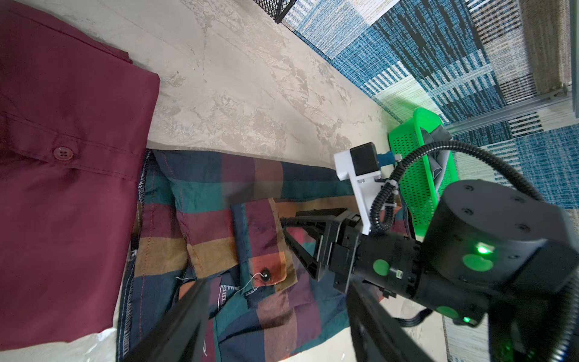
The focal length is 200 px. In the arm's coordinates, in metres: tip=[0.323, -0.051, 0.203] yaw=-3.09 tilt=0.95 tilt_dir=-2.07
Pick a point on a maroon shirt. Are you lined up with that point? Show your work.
Maroon shirt: pixel (77, 98)
Spot straight below the gripper: (183, 263)
Gap right in the image: about -0.115 m
Gap up in the image: about 0.140 m
Image right, in the arm's axes = (cos(yaw), sin(yaw)) = (cos(-3.09), sin(-3.09)) = (-0.999, -0.052)
Image up, in the arm's axes = (-sin(yaw), cos(yaw)) = (0.052, -0.999)
Move = gap right * image right + gap up * image up = -0.115 * (-0.999, -0.052) + 0.140 * (0.052, -0.999) = (0.122, -0.134) m
New position = tip + move = (0.323, -0.051) + (0.122, -0.134) = (0.445, -0.185) m
Length of the move = sqrt(0.122^2 + (-0.134)^2) = 0.181 m
Lined up (within 0.02 m)? 0.181 >= 0.02, so no
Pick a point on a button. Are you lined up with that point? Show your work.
Button: pixel (63, 154)
Spot straight below the gripper: (183, 263)
Gap right in the image: about -0.114 m
Gap up in the image: about 0.090 m
Image right, in the arm's axes = (cos(yaw), sin(yaw)) = (cos(-3.09), sin(-3.09)) = (-0.999, -0.052)
Image up, in the arm's axes = (-sin(yaw), cos(yaw)) = (0.052, -0.999)
Move = gap right * image right + gap up * image up = -0.114 * (-0.999, -0.052) + 0.090 * (0.052, -0.999) = (0.119, -0.084) m
New position = tip + move = (0.323, -0.051) + (0.119, -0.084) = (0.442, -0.135) m
Length of the move = sqrt(0.119^2 + (-0.084)^2) = 0.146 m
Lined up (within 0.02 m)? 0.146 >= 0.02, so no
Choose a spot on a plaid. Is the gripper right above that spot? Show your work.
Plaid: pixel (218, 199)
Spot straight below the gripper: (183, 263)
Gap right in the image: about 0.034 m
Gap up in the image: about 0.072 m
Image right, in the arm's axes = (cos(yaw), sin(yaw)) = (cos(-3.09), sin(-3.09)) = (-0.999, -0.052)
Image up, in the arm's axes = (-sin(yaw), cos(yaw)) = (0.052, -0.999)
Move = gap right * image right + gap up * image up = 0.034 * (-0.999, -0.052) + 0.072 * (0.052, -0.999) = (-0.030, -0.074) m
New position = tip + move = (0.323, -0.051) + (-0.030, -0.074) = (0.293, -0.125) m
Length of the move = sqrt((-0.030)^2 + (-0.074)^2) = 0.080 m
Lined up (within 0.02 m)? 0.080 >= 0.02, so no
